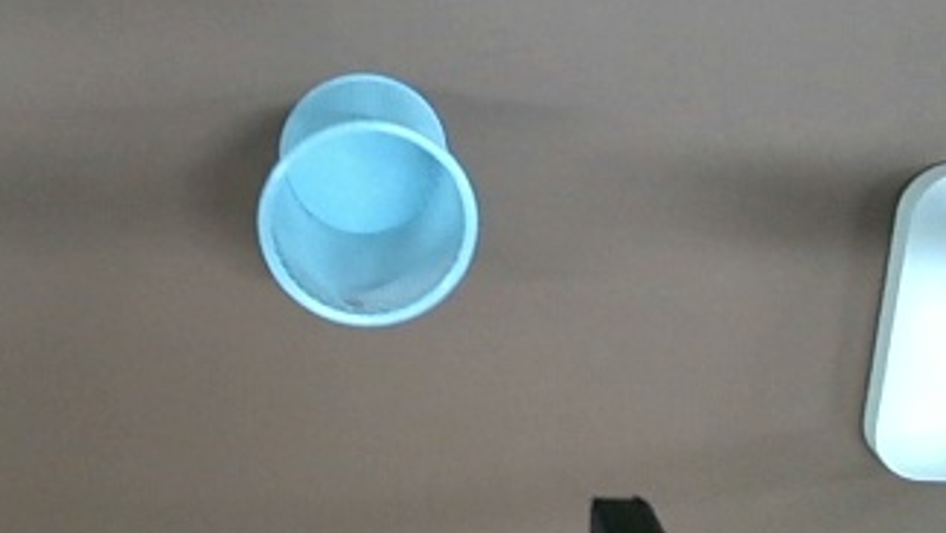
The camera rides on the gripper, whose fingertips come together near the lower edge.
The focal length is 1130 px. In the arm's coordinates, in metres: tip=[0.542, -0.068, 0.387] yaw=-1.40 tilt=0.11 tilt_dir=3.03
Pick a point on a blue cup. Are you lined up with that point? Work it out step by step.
Blue cup: pixel (365, 205)
Spot straight below the gripper: (330, 58)
Offset right in the image ≈ 0.017 m
Offset up in the image ≈ -0.069 m
Image right, in the arm's axes = (cos(yaw), sin(yaw)) = (cos(-1.40), sin(-1.40)) = (0.170, -0.985)
Image up, in the arm's axes = (-sin(yaw), cos(yaw)) = (0.985, 0.170)
Move = offset right × image right + offset up × image up = 0.017 × (0.170, -0.985) + (-0.069) × (0.985, 0.170) = (-0.065, -0.028) m
Goal = tip + move = (0.542, -0.068) + (-0.065, -0.028) = (0.477, -0.096) m
Distance to move = √((-0.065)² + (-0.028)²) = 0.071 m
Lined up (within 0.02 m)? 0.071 ≥ 0.02, so no
